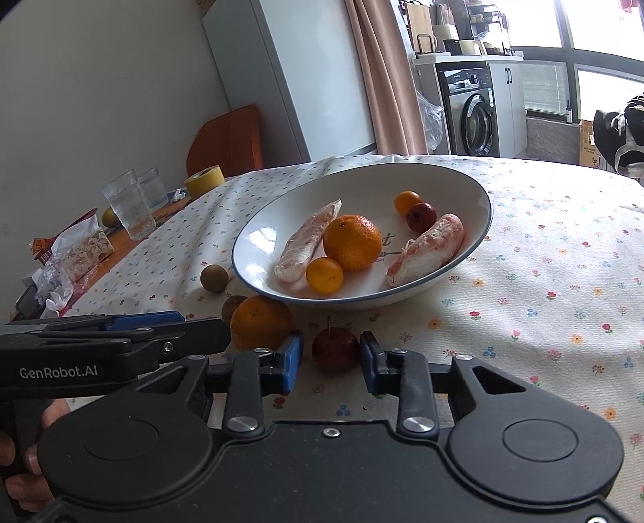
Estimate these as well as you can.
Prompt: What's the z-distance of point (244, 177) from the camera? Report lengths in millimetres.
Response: That's 568 mm.

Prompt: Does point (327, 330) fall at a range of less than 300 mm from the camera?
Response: Yes

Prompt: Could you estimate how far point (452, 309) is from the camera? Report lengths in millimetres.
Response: That's 173 mm.

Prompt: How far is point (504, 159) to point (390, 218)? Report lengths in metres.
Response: Around 0.225 m, point to point.

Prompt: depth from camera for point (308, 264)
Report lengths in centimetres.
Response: About 20.2 cm from the camera.

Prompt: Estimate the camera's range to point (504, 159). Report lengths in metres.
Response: Close to 0.346 m.

